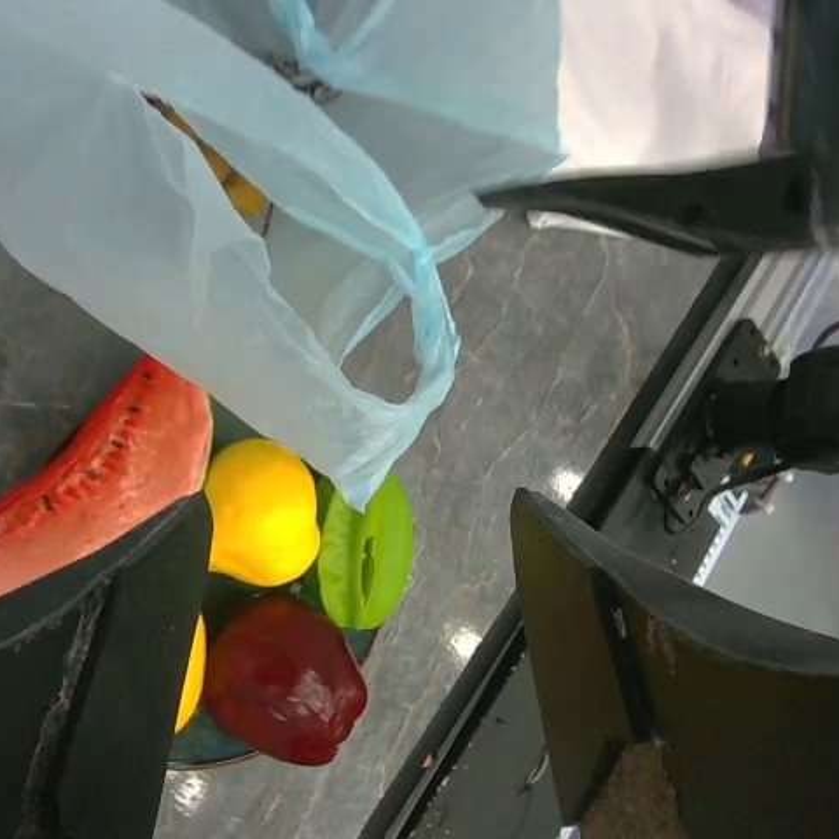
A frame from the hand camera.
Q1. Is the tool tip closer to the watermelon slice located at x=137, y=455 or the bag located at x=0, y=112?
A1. The bag.

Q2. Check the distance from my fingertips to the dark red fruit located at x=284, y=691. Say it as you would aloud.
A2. Twenty-one centimetres.

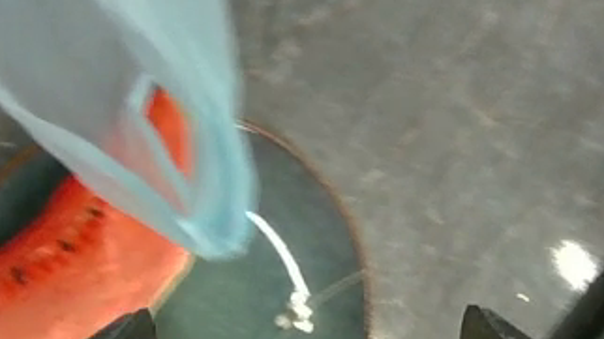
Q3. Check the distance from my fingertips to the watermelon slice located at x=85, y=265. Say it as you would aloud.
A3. Eighteen centimetres.

